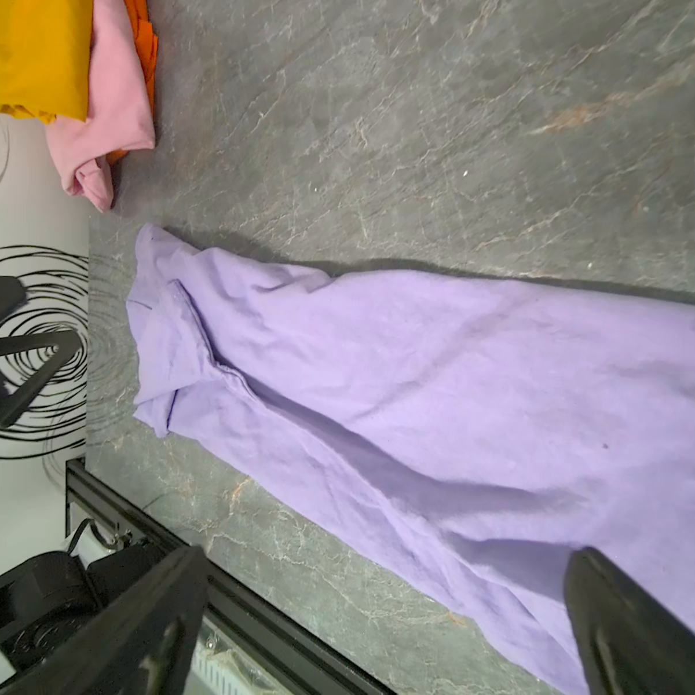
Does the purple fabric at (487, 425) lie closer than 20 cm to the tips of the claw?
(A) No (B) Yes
(B) Yes
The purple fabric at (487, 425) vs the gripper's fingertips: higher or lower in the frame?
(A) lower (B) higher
(B) higher
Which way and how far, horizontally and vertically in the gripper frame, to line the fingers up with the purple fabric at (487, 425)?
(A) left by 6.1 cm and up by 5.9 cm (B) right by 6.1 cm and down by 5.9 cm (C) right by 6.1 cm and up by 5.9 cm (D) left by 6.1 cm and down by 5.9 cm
(B) right by 6.1 cm and down by 5.9 cm
